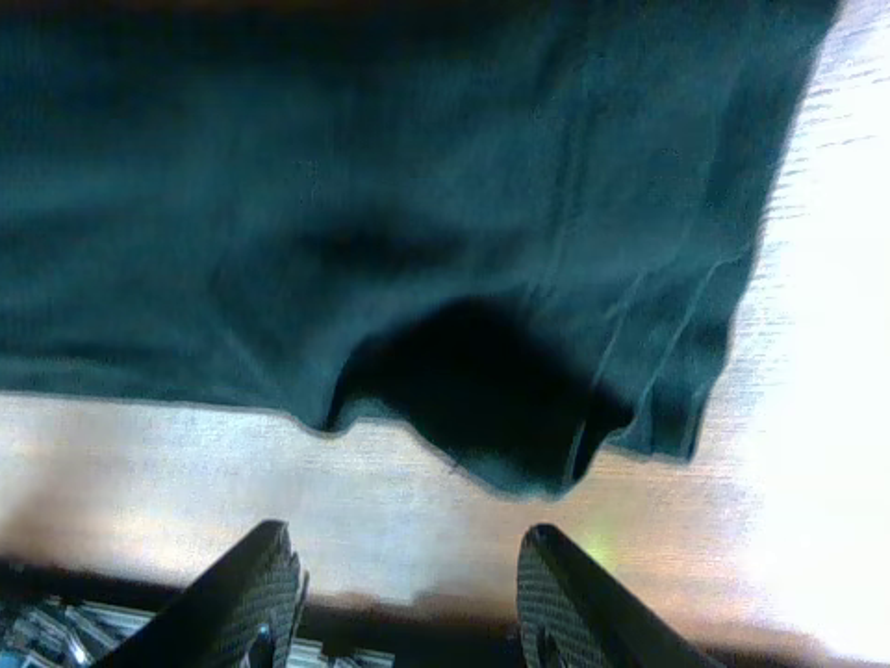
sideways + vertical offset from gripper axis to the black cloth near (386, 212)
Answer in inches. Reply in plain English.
Aligning the claw with the black cloth near (386, 212) in the end effector's frame takes 0.2in left and 1.6in up.
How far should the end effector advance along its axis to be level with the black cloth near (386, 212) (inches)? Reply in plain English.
The along-axis distance from the fingertips to the black cloth near (386, 212) works out to 2.4in.
